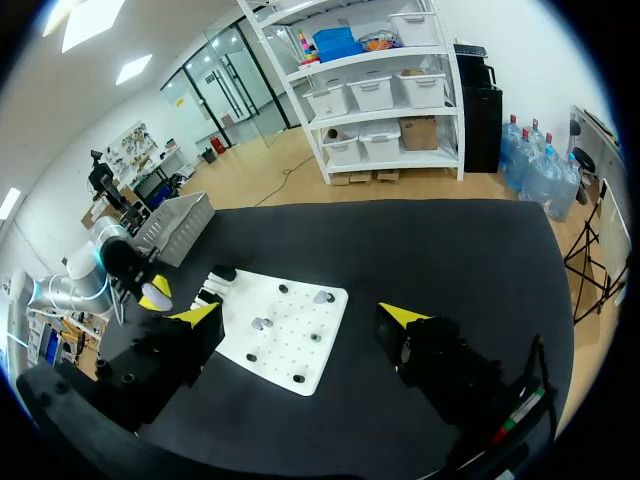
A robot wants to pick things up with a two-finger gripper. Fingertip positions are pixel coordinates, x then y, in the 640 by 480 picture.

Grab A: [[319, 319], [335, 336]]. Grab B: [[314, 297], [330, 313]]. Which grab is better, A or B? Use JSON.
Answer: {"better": "B", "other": "misses"}

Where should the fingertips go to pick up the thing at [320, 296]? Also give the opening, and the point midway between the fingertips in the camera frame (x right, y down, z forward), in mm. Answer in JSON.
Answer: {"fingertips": [[310, 317], [340, 285]], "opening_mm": 61, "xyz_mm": [25, 93, 279]}

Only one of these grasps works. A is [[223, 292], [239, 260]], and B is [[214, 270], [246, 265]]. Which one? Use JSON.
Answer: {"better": "A", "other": "slips"}

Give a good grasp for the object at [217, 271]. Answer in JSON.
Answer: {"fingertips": [[212, 277], [244, 272]]}

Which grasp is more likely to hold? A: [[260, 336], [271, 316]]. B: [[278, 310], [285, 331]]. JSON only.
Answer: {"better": "A", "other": "misses"}

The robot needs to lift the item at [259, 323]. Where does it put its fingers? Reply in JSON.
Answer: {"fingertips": [[264, 314], [266, 340]]}

